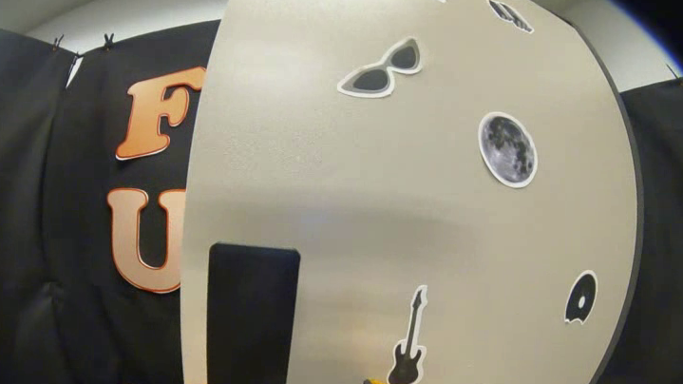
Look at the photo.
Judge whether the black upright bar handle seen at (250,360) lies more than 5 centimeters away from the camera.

Yes.

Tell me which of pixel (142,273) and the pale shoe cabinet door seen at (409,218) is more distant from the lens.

pixel (142,273)

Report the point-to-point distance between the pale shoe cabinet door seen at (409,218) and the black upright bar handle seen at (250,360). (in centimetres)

9.7

